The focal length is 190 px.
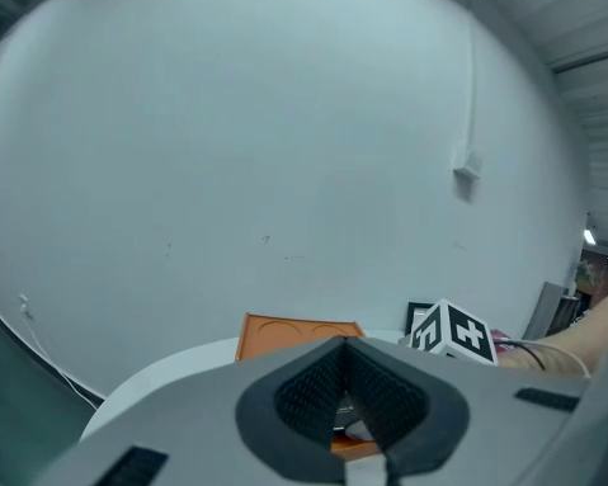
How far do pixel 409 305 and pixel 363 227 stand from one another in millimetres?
288

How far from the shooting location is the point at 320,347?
0.093 meters

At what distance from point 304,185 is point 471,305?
74.7 cm

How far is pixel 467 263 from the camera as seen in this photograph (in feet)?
1.684

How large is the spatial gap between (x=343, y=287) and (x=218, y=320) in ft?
1.151

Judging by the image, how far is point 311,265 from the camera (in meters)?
0.484

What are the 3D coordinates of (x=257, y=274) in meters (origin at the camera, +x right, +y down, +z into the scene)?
(-0.118, 0.079, 0.479)

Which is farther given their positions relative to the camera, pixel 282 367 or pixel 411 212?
pixel 411 212

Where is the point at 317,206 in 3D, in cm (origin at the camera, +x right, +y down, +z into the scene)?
(3.3, -9.0, 46.0)

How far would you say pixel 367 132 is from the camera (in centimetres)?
43.3

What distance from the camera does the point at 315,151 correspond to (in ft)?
1.435

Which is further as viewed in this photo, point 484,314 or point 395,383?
point 484,314

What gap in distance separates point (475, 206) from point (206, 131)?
82.3cm

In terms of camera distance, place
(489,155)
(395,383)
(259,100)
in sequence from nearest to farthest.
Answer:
(395,383), (259,100), (489,155)

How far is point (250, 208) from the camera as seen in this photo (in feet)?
1.487

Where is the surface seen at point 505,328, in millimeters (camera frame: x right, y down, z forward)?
(1004, 444, 599)

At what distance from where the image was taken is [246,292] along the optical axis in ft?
1.593

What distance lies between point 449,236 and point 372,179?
0.318m

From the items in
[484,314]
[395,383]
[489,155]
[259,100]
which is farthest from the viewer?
[484,314]

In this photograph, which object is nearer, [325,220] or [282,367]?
[282,367]

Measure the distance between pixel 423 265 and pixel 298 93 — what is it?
23.16 inches

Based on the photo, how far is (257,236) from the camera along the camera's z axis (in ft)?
1.525

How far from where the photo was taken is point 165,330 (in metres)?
0.493
